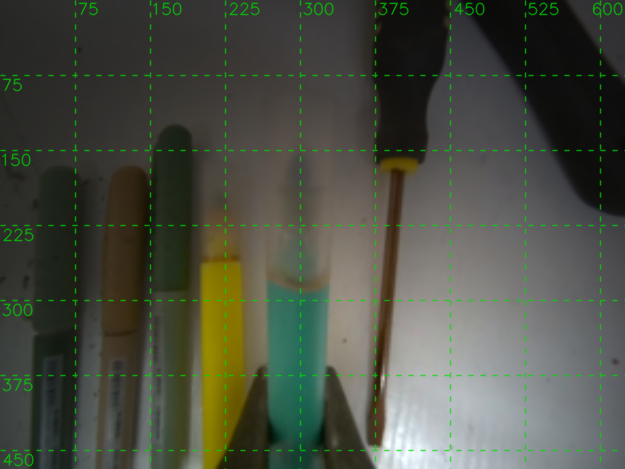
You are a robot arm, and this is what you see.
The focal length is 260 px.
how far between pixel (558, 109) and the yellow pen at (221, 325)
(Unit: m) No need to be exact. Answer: That's roughly 0.14 m.
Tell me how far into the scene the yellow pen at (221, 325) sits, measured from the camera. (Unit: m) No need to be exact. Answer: The yellow pen at (221, 325) sits about 0.09 m away.
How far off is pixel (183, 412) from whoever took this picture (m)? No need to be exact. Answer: 0.09 m or so.
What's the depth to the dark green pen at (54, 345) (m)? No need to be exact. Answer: I'd say 0.09 m.
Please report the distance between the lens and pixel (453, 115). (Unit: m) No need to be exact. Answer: Pixel (453, 115) sits about 0.11 m away.
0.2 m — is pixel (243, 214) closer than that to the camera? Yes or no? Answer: Yes
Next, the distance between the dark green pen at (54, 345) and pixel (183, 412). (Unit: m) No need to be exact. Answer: I'd say 0.05 m.
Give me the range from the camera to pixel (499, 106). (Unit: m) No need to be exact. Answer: Depth: 0.11 m.
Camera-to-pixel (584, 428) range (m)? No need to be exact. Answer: I'd say 0.10 m.
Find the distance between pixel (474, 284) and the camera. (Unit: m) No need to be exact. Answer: Maybe 0.11 m.
